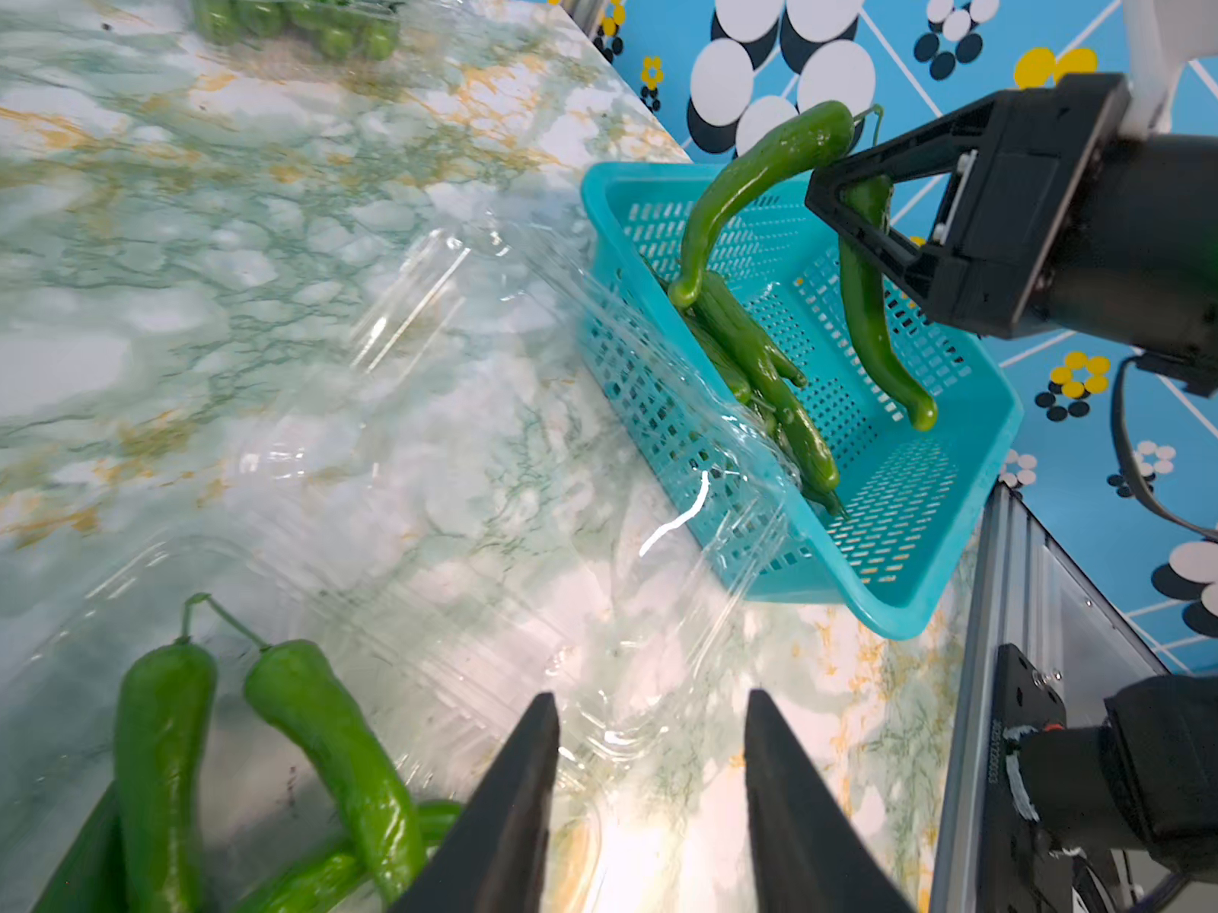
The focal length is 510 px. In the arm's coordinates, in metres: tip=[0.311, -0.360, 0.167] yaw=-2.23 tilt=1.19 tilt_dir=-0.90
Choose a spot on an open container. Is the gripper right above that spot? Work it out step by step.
Open container: pixel (439, 555)
Spot straight below the gripper: (442, 786)
Offset right in the image ≈ -0.022 m
Offset up in the image ≈ 0.084 m
Image right, in the arm's axes = (cos(yaw), sin(yaw)) = (cos(-2.23), sin(-2.23)) = (-0.612, -0.790)
Image up, in the arm's axes = (-sin(yaw), cos(yaw)) = (0.790, -0.612)
Move = offset right × image right + offset up × image up = -0.022 × (-0.612, -0.790) + 0.084 × (0.790, -0.612) = (0.080, -0.034) m
Goal = tip + move = (0.311, -0.360) + (0.080, -0.034) = (0.391, -0.394) m
Length of the move = √(0.080² + (-0.034)²) = 0.087 m
Lined up (within 0.02 m)? 0.087 ≥ 0.02, so no
